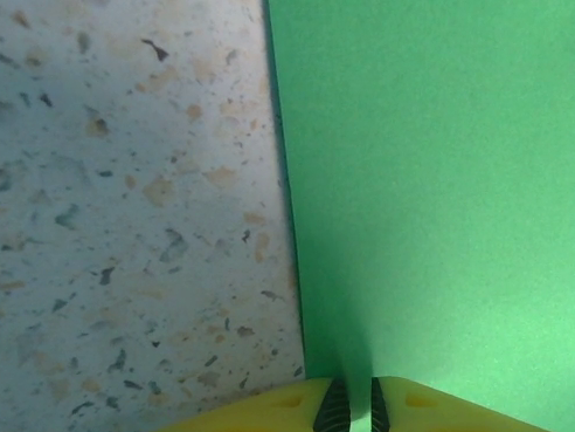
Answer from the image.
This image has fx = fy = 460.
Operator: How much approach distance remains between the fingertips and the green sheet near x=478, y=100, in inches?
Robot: 0.7 in
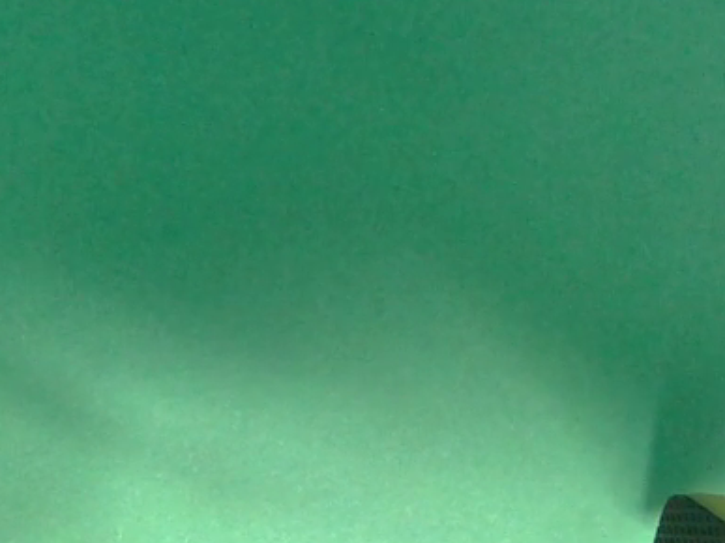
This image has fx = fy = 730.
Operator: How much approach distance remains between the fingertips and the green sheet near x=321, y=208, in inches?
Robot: 0.2 in
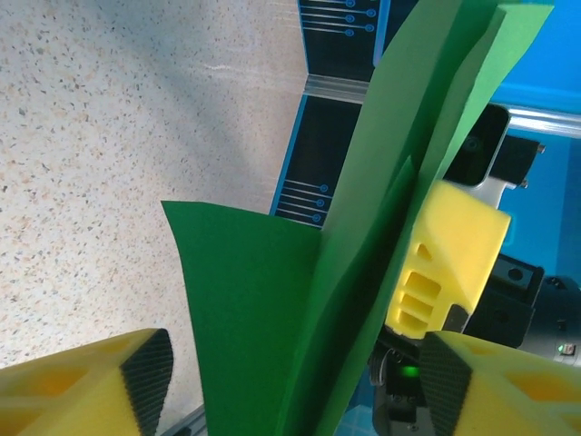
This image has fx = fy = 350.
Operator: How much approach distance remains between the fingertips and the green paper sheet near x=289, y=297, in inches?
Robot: 0.9 in
